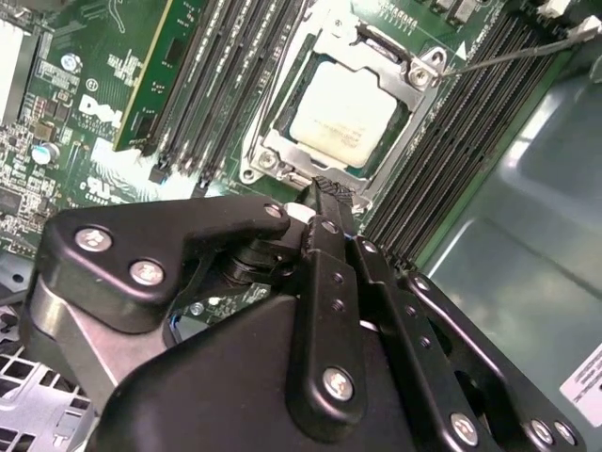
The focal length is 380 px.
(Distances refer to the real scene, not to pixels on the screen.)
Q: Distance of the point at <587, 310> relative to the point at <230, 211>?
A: 13.3 cm
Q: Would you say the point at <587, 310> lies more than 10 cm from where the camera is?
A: Yes
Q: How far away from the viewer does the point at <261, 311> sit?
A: 7.9 cm
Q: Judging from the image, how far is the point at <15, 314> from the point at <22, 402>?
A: 5.6 cm
